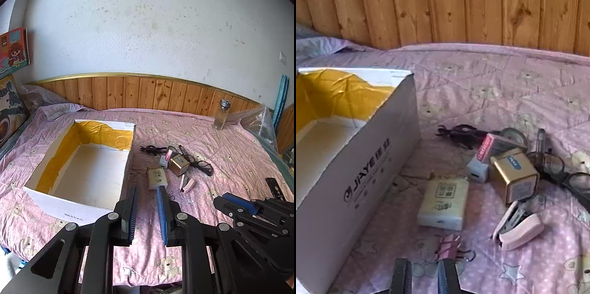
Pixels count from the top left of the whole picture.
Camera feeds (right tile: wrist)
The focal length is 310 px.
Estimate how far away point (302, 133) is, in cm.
54.5
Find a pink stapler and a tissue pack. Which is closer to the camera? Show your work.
Pink stapler: at (519, 229), depth: about 33.4 cm
Tissue pack: at (444, 201), depth: about 37.1 cm
Comparison: 33.4 < 37.1
Closer to the camera: pink stapler
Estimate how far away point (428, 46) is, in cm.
75.6
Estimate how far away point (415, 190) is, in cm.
42.1
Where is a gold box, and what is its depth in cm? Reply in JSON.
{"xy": [517, 176], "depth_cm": 35.9}
